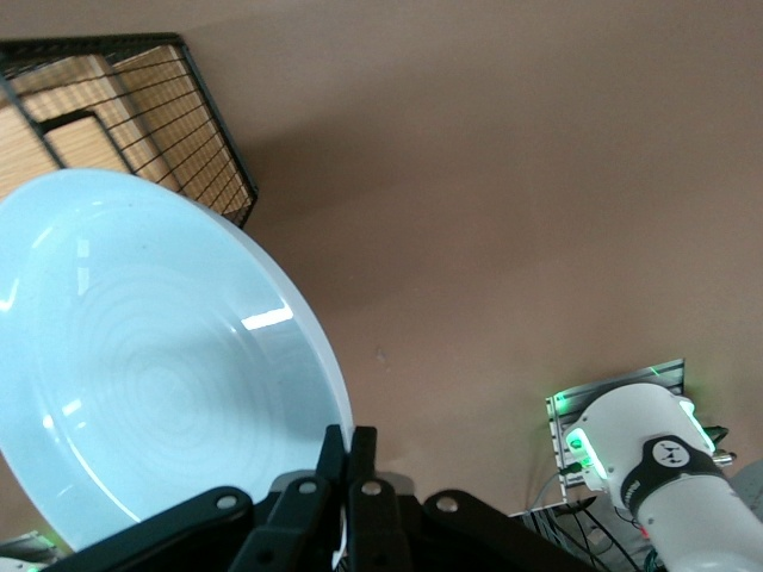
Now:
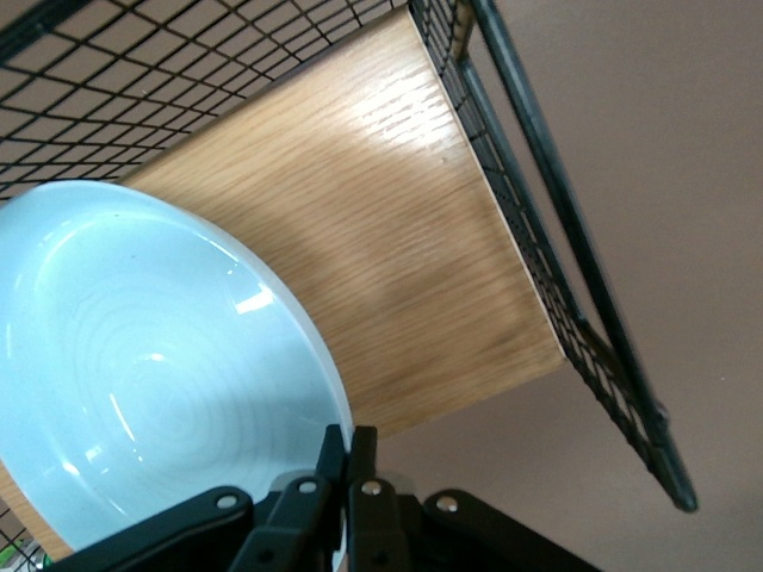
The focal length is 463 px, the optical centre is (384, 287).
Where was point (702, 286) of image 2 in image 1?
[400, 229]
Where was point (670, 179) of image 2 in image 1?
[375, 151]
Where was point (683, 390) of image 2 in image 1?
[391, 300]
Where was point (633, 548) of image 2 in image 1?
[363, 406]
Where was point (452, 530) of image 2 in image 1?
on the gripper
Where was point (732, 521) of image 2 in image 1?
[426, 389]
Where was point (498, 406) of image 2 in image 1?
hidden
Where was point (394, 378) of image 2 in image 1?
hidden
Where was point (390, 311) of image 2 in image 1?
hidden
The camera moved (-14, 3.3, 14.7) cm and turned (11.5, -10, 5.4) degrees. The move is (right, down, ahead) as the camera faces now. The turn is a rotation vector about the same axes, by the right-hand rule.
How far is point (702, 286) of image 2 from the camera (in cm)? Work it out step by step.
In image 1: (400, 229)
Lens distortion: small
Corrected for the turn = (400, 229) rotated by (-11.5, 10, -5.4) degrees = (481, 317)
Parallax in x = 481 - 702 = -221 px
Pixels from centre = 481 - 384 = 97 px
Depth = (focal length * move right - pixels from centre * move ahead) / parallax = (463 * (-14) - 97 * 14.7) / (-221) = (-6482 - 1425.9) / (-221) = -7907.9 / (-221) = 35.8 cm
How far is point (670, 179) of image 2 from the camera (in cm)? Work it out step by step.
In image 1: (375, 151)
Lens distortion: small
Corrected for the turn = (375, 151) rotated by (-11.5, 10, -5.4) degrees = (447, 244)
Parallax in x = 447 - 670 = -223 px
Pixels from centre = 447 - 384 = 63 px
Depth = (focal length * move right - pixels from centre * move ahead) / parallax = (463 * (-14) - 63 * 14.7) / (-223) = (-6482 - 926.1) / (-223) = -7408.1 / (-223) = 33.2 cm
